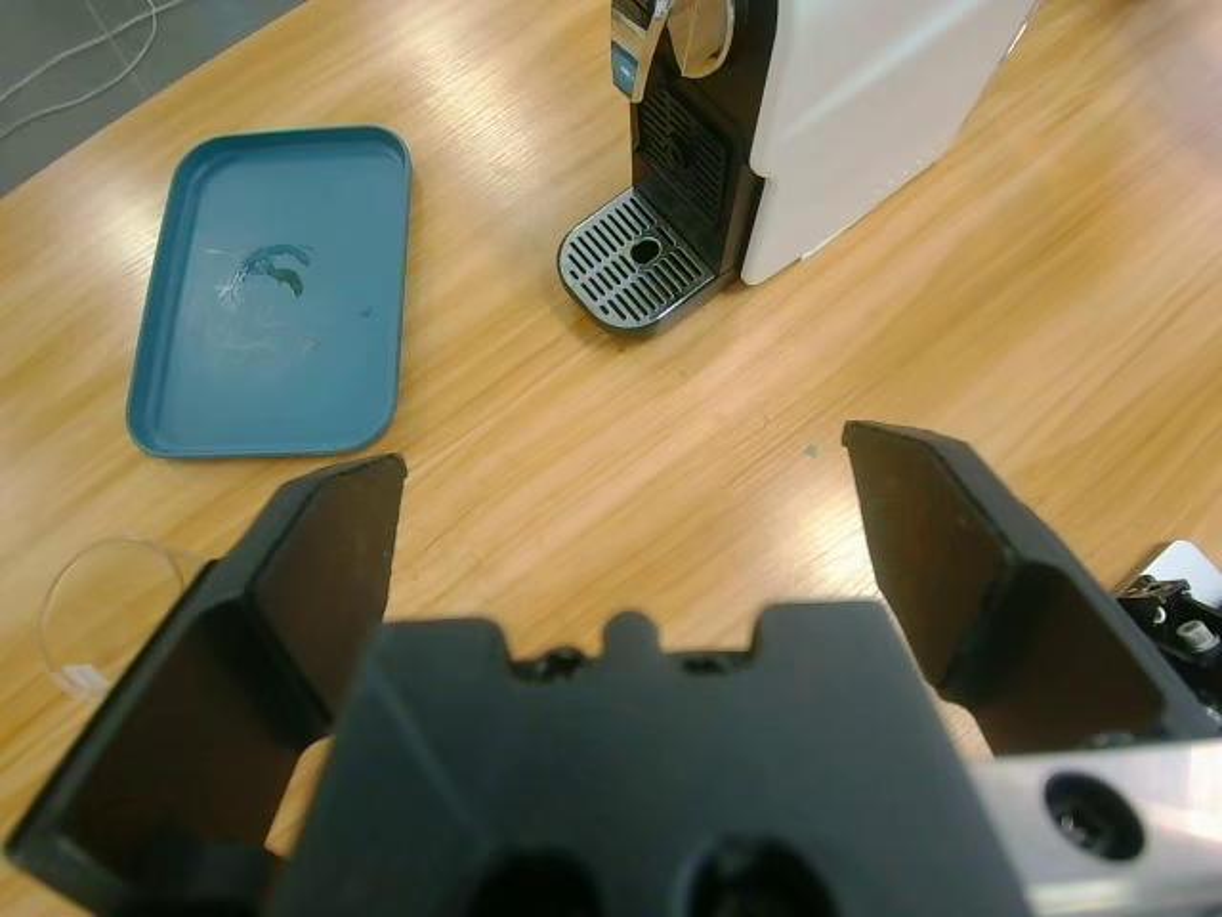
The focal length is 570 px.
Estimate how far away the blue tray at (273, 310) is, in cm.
38.5
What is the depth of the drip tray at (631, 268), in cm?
36.5
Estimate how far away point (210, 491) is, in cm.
34.9
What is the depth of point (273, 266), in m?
0.382
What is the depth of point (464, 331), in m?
0.369
